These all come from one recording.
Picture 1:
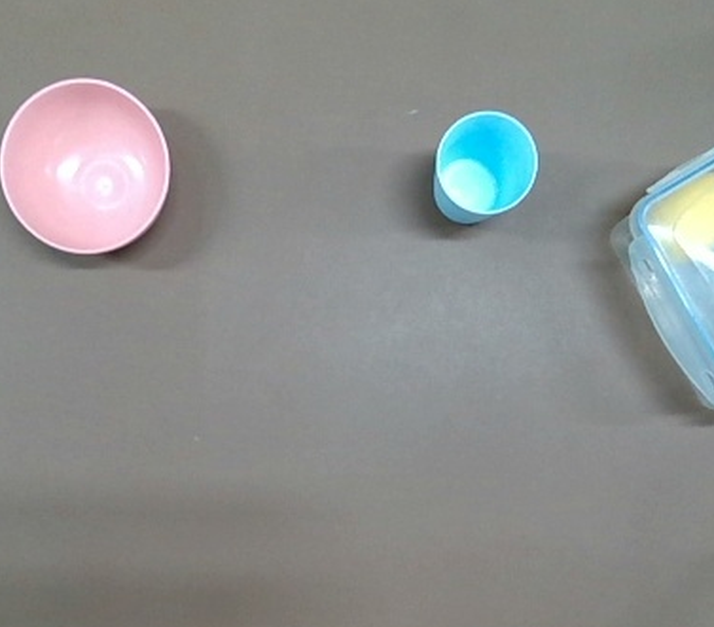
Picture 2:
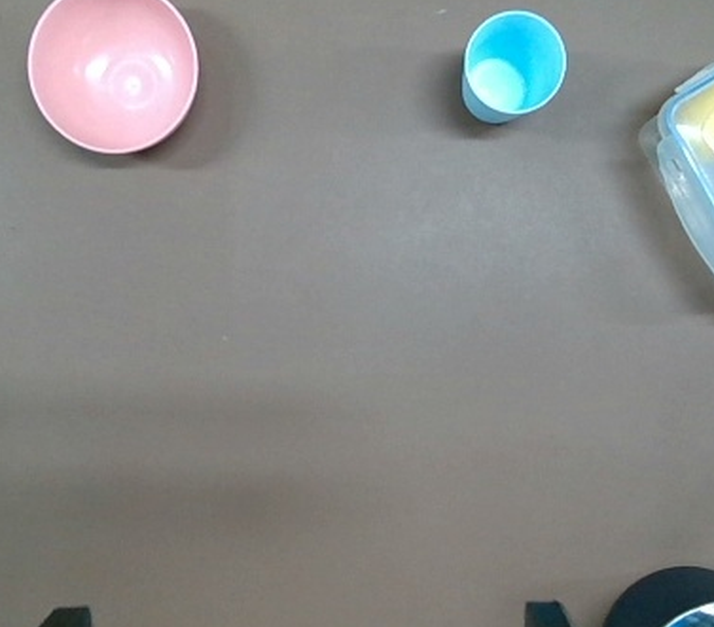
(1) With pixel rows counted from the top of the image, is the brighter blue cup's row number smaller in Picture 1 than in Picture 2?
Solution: No.
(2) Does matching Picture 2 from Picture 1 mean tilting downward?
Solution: Yes.
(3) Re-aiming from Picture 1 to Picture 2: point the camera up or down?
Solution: Down.
